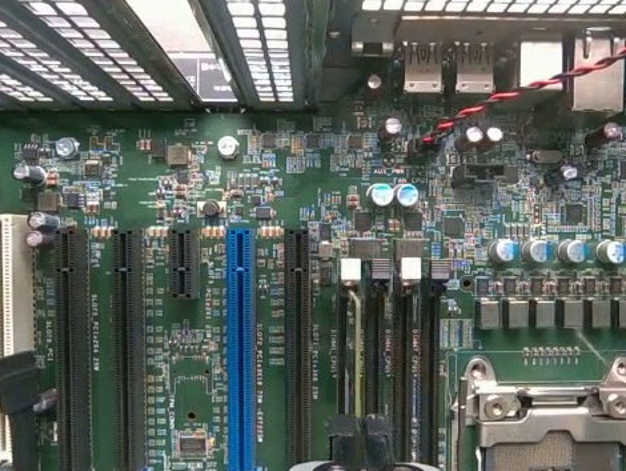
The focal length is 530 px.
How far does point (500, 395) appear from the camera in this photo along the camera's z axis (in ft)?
0.627

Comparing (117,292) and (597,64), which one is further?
(117,292)

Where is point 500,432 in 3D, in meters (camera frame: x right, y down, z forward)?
(0.069, 0.073, 0.190)

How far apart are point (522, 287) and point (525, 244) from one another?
16 millimetres

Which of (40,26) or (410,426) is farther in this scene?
(410,426)

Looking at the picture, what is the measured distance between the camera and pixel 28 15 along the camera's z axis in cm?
11.1

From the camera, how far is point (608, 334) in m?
0.196

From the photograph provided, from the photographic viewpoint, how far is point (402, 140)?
196 mm

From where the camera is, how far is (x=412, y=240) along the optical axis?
19.1cm

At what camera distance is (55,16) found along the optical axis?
4.42 inches

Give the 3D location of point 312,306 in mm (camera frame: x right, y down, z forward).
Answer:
(0, 26, 195)

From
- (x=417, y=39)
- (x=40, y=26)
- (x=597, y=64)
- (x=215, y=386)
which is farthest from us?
(x=215, y=386)

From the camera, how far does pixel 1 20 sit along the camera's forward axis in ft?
0.375

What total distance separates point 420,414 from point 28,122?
0.593 ft

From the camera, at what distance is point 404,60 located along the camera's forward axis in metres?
0.181

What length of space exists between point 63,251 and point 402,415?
0.138 metres

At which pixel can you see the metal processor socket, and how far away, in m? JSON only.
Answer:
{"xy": [550, 438], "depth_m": 0.193}

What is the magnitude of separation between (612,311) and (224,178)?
0.154 meters
